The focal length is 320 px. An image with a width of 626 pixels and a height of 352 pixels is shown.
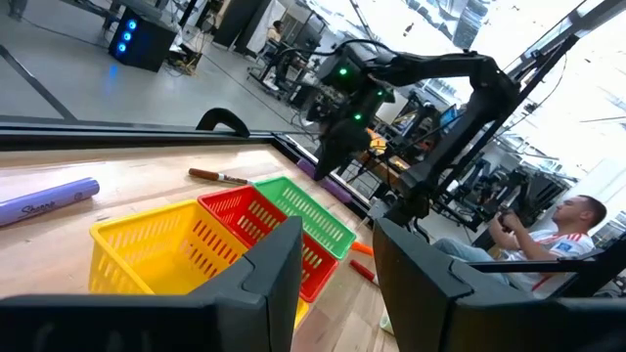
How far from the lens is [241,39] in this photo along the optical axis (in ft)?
14.578

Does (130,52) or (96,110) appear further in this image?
(130,52)

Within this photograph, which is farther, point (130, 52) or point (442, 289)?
point (130, 52)

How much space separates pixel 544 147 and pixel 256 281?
4500 millimetres

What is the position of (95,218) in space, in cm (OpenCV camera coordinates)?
(-20.6, 3.7, 29.4)

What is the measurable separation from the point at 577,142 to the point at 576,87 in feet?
2.003

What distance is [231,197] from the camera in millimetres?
375

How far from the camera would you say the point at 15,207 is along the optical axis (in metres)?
0.240

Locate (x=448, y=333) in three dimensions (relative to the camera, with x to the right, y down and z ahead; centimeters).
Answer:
(2.6, 3.0, 6.1)

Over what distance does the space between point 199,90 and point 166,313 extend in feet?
13.367

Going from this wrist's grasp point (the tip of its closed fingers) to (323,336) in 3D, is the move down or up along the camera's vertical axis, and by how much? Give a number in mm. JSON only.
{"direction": "down", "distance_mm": 156}

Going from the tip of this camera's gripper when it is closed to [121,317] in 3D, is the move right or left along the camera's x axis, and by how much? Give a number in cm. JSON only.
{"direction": "left", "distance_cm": 3.2}

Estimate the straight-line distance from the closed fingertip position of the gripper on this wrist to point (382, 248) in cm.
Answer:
1.8

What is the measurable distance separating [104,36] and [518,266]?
13.580 ft

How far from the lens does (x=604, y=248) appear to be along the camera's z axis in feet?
2.033

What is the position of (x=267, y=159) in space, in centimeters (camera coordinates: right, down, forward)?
(-10.6, -4.2, 70.3)

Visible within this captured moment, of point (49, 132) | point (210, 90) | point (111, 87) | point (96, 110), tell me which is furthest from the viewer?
point (210, 90)

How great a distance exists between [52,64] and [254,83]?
2.679 m

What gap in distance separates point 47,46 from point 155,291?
3112mm

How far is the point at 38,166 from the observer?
0.303m

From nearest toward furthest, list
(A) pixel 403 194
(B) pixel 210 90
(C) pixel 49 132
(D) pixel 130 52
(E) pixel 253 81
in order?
1. (C) pixel 49 132
2. (A) pixel 403 194
3. (D) pixel 130 52
4. (B) pixel 210 90
5. (E) pixel 253 81

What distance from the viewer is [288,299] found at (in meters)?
0.075

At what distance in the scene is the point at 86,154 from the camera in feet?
1.174

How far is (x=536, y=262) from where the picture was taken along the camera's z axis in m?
0.658

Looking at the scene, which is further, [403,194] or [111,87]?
[111,87]

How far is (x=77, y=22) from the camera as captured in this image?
3.234 meters

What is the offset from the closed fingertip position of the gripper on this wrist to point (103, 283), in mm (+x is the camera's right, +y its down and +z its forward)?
(-155, 52, 105)
